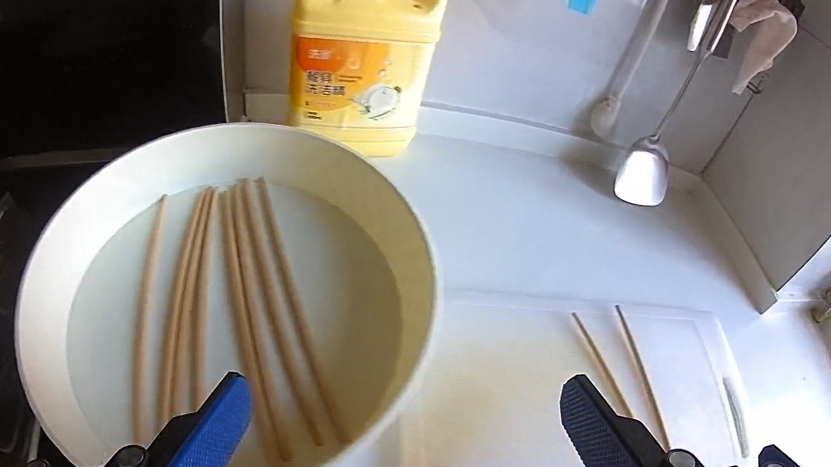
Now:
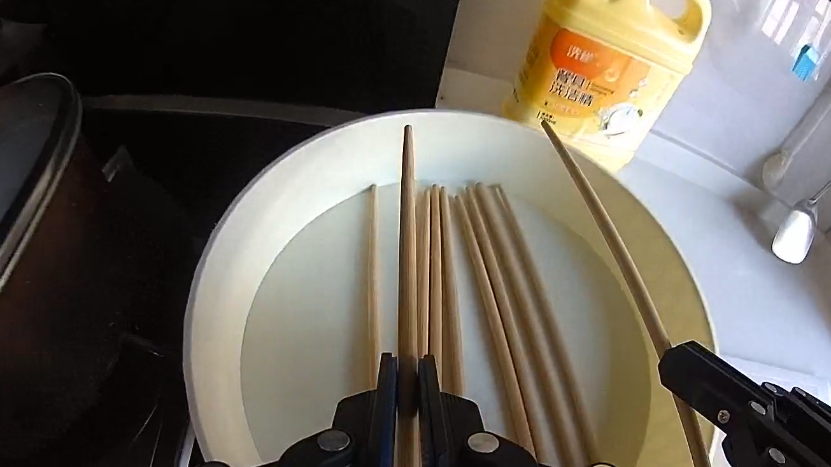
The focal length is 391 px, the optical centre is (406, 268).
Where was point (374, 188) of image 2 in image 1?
[165, 197]
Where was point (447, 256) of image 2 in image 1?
[207, 241]
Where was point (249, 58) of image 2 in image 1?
[90, 115]
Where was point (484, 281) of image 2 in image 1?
[233, 255]
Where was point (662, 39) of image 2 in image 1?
[398, 18]
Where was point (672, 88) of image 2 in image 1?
[424, 58]
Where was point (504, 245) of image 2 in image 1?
[256, 226]
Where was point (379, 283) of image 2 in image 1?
[156, 268]
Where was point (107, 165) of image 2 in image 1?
out of view
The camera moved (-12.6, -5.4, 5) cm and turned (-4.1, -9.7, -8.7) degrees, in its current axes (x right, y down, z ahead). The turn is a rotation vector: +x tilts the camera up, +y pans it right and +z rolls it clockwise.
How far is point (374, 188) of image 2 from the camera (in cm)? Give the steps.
Match in image 1: (165, 197)
Lens distortion: too large to triangulate
Depth ≈ 26.3 cm
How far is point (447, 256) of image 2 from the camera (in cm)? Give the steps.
Match in image 1: (207, 241)
Lens distortion: too large to triangulate
Depth ≈ 24.3 cm
